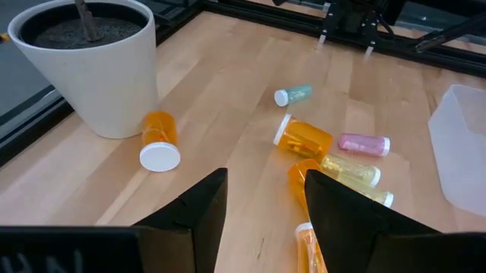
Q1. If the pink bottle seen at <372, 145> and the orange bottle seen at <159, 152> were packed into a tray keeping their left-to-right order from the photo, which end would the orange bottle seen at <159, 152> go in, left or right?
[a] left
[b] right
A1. a

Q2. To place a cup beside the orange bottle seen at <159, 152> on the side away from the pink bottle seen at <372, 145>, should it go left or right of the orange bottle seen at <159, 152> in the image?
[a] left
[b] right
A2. a

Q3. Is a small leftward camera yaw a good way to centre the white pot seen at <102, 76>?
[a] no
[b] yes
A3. b

